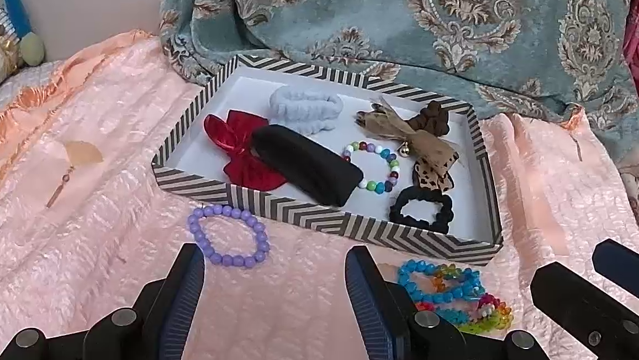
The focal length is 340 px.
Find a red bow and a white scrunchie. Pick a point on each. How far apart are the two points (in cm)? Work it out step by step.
Red bow: pixel (241, 149), depth ≈ 33.6 cm
White scrunchie: pixel (305, 108), depth ≈ 35.4 cm
Difference in the image plane ≈ 7.9 cm
Depth difference = 35.4 − 33.6 = 1.8 cm
Total distance = √(difference in the image plane² + depth difference²) = √(7.9² + 1.8²) = 8.1 cm
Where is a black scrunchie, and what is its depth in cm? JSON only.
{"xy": [421, 207], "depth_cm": 31.5}
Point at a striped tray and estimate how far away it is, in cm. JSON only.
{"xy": [332, 224], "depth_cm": 28.2}
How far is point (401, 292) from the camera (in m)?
0.09
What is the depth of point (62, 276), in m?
0.23
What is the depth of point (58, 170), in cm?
34.3
